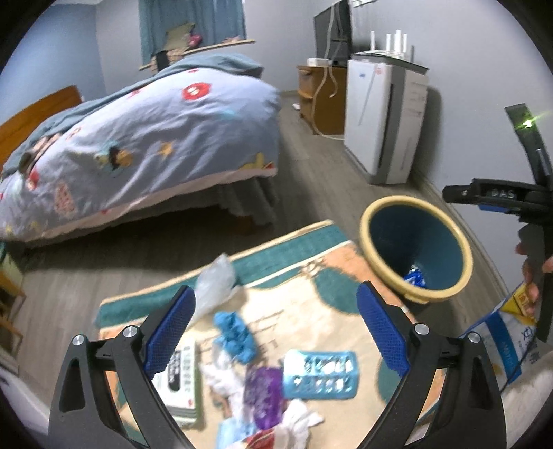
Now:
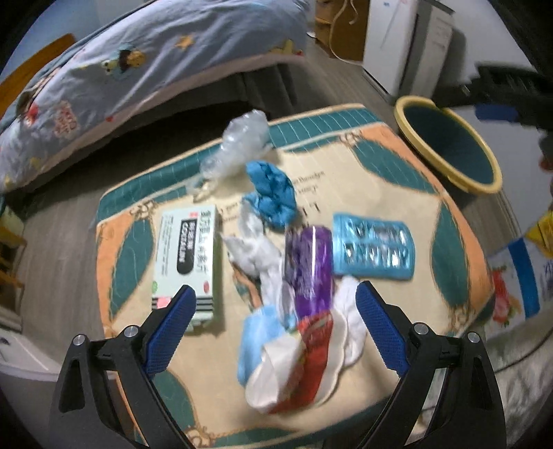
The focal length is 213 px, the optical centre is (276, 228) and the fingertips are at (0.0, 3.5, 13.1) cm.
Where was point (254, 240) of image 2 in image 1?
[224, 371]
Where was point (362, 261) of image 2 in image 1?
[307, 389]
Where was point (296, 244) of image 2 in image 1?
[254, 378]
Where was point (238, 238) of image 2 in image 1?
[213, 368]
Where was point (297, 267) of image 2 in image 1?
[254, 394]
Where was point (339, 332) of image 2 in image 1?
[281, 441]
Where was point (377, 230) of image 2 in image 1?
[325, 362]
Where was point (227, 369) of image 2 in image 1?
out of view
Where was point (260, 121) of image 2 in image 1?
[227, 267]
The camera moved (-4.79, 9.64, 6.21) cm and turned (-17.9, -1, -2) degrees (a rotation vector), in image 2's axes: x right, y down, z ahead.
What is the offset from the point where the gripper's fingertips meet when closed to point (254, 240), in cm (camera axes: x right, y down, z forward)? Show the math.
Same point in image 1: (224, 371)
Lens distortion: too large to triangulate
Depth: about 20.5 cm
Right of the camera = (x - centre x) * depth / focal length = (254 - 276) * 20.5 / 213 = -2.1 cm
Down from the camera = (y - centre y) * depth / focal length = (240 - 228) * 20.5 / 213 = 1.2 cm
Offset = (right, down, depth) - fingertips = (-2.1, 1.2, 20.5) - (0.0, 3.5, 13.1) = (-2.1, -2.3, 7.4) cm
Between the fingers? no
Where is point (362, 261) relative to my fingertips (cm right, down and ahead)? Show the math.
Same point in image 1: (307, 389)
Lens distortion: significant, but it mostly cancels in the depth
Without the rotation = (307, 389) rotated by (17.9, 1, 2) degrees = (302, 303)
Disparity in x = 302 - 362 = -60 px
Pixels from centre = 302 - 276 = 26 px
Depth = (focal length * move right - pixels from centre * move ahead) / disparity = (213 * (-4.79) - 26 * 6.21) / (-60) = (-1020.27 - 161.46) / (-60) = -1181.73 / (-60) = 19.7 cm
Right of the camera: about 8.4 cm
Down from the camera: about 3.3 cm
Offset = (right, down, depth) - fingertips = (8.4, 3.3, 19.7) - (0.0, 3.5, 13.1) = (8.4, -0.2, 6.6) cm
Between the fingers? no
